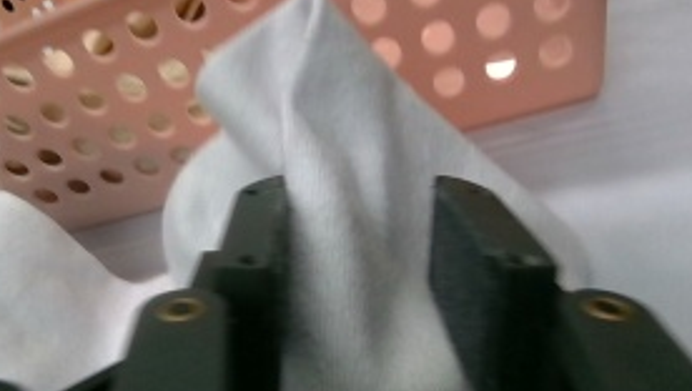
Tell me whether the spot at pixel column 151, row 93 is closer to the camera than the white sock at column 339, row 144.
No.
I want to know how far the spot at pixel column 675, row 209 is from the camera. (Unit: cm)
Around 13.5 cm.
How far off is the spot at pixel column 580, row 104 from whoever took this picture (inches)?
Around 6.7 in.
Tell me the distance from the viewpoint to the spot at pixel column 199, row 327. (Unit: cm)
Around 6.5 cm.
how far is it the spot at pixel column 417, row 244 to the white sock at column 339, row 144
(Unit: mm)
Around 24 mm.
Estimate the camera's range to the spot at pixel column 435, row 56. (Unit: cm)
Around 15.6 cm.
